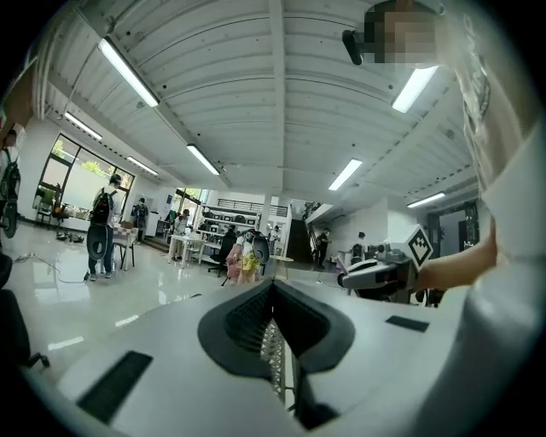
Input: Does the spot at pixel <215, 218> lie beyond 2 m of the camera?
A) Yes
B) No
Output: A) Yes
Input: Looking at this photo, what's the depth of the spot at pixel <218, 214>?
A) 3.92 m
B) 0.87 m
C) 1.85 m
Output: A) 3.92 m
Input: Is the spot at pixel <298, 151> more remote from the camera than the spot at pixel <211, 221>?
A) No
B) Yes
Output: A) No
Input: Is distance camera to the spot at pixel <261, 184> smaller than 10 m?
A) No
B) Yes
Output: B) Yes
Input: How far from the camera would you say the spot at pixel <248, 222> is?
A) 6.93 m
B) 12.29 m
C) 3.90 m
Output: C) 3.90 m
